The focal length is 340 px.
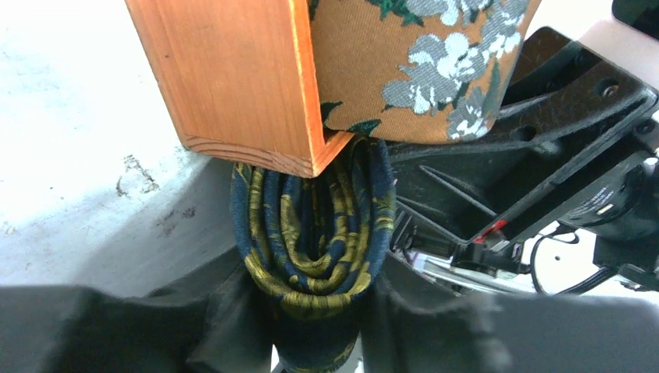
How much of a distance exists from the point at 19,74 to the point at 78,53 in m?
0.013

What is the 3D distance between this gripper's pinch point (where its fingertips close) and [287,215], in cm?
5.2

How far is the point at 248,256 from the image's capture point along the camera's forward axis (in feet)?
0.303

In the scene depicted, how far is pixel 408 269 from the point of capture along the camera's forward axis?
3.59 inches

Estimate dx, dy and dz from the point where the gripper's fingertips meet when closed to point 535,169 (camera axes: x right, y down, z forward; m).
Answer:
(0.102, -0.027, 0.007)

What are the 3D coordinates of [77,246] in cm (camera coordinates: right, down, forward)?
(-6.4, 1.4, 8.5)

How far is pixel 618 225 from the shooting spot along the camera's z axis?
0.202 meters

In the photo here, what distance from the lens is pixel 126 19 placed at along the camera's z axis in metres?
0.084

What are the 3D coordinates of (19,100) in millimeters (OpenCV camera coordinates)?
(-64, -19, 69)

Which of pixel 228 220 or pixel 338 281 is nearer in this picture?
pixel 338 281

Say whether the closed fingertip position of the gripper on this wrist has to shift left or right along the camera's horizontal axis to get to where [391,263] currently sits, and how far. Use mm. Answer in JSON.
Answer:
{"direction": "right", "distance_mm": 23}

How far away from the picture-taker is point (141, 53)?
0.294 feet

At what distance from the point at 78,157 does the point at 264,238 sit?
0.050 metres

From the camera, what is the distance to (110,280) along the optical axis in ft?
0.313

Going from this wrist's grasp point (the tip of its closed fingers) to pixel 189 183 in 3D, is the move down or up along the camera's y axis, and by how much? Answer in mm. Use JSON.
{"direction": "up", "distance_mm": 19}

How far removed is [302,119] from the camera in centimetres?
8.0

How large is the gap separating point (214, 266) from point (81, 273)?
0.112 ft

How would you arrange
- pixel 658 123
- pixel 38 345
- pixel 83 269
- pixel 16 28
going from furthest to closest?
1. pixel 658 123
2. pixel 83 269
3. pixel 16 28
4. pixel 38 345

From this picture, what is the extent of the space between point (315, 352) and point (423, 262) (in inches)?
16.12

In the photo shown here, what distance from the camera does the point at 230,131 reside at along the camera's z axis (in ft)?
0.309

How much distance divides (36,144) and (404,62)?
0.273 ft

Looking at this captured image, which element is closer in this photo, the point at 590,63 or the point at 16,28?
the point at 16,28

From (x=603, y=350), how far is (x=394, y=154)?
0.410 feet

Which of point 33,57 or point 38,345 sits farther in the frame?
point 33,57

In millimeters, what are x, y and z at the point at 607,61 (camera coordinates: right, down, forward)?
(116, -53, 137)

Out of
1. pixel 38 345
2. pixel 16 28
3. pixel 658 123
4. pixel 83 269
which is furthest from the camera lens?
pixel 658 123

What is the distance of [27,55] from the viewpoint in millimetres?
69
